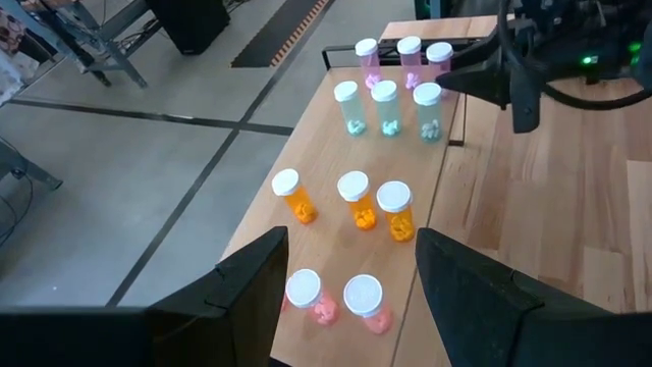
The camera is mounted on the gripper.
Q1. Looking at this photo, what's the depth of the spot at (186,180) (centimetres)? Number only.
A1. 208.4

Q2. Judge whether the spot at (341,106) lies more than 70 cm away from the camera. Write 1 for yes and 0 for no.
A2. 0

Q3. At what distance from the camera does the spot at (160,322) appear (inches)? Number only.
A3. 1.4

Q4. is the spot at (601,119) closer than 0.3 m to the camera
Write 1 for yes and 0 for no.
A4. 0

